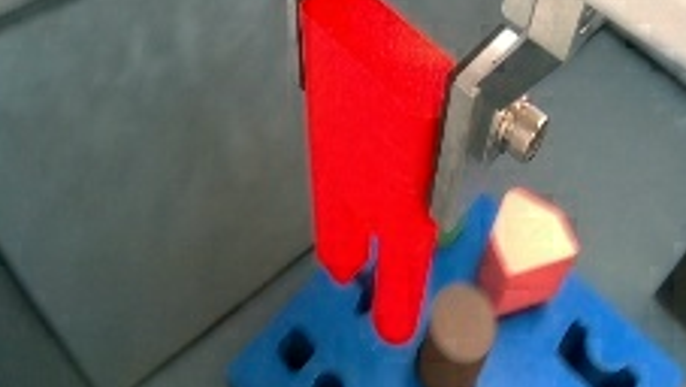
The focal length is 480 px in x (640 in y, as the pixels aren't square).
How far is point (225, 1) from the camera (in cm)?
37.6
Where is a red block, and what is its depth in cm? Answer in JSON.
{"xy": [533, 246], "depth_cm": 31.3}
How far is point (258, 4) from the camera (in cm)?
38.8
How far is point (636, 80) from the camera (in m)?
0.557
